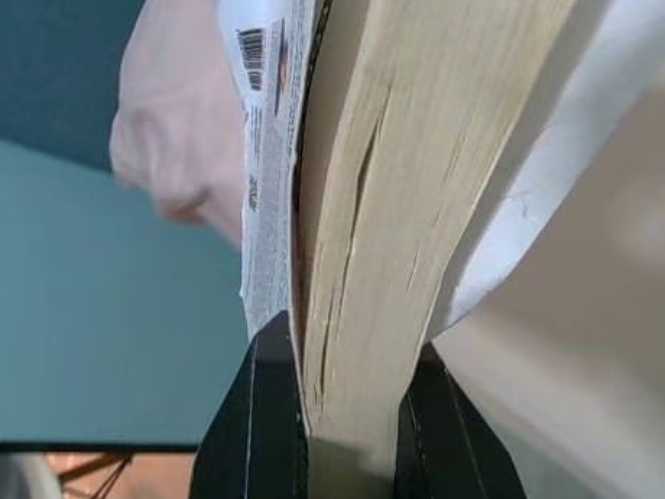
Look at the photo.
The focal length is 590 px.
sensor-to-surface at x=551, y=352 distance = 31.3 cm
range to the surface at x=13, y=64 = 57.8 cm
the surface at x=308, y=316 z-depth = 7.0 cm
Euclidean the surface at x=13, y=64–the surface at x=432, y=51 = 63.9 cm
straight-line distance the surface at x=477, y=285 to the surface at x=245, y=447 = 3.6 cm
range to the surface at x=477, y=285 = 7.8 cm
